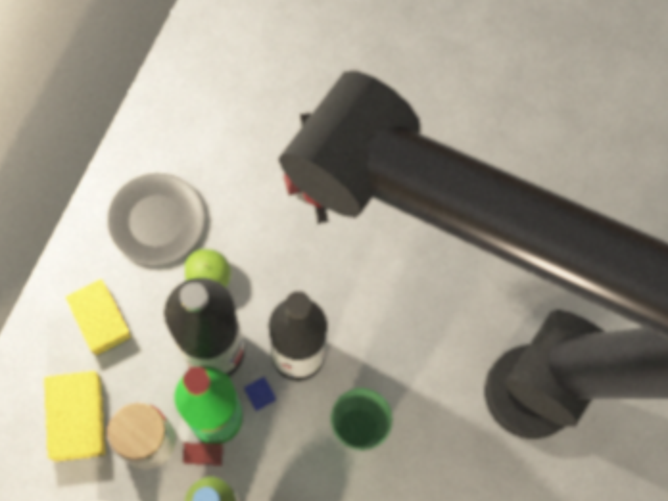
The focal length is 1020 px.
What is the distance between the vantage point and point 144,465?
4.448ft

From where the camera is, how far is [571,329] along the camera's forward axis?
124.4cm

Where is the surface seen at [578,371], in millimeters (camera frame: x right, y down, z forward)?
(274, 136, 1159)

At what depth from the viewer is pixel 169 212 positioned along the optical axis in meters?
1.516

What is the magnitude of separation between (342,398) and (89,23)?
87.6cm

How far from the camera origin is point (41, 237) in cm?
198.9

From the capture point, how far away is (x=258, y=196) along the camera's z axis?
1.532m

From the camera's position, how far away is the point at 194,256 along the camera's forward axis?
1.443 m

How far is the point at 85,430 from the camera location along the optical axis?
1.380 meters

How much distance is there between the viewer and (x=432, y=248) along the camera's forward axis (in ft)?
4.977

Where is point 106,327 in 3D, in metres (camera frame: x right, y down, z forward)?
(-0.321, 0.108, 1.425)

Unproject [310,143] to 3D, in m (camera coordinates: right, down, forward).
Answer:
(-0.023, -0.101, 0.961)

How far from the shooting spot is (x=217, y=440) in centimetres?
137.6
